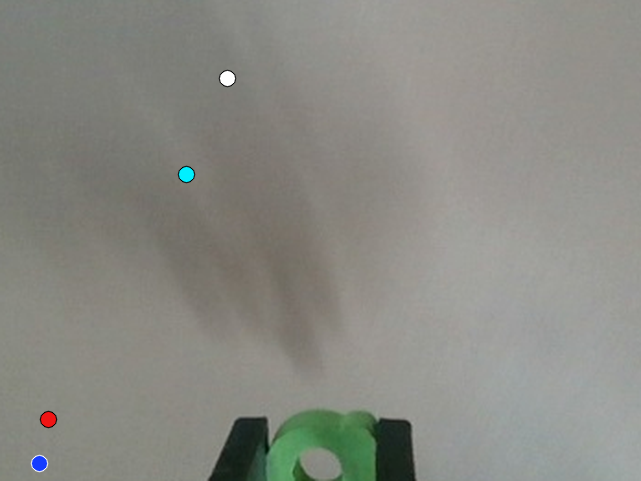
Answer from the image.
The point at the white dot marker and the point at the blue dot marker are 13.1 centimeters apart.
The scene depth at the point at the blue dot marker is 22.5 centimeters.
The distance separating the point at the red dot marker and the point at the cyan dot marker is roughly 8.7 centimeters.
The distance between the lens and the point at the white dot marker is 20.2 centimeters.
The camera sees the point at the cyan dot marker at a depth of 20.7 centimeters.
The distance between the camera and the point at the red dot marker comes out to 22.3 centimeters.
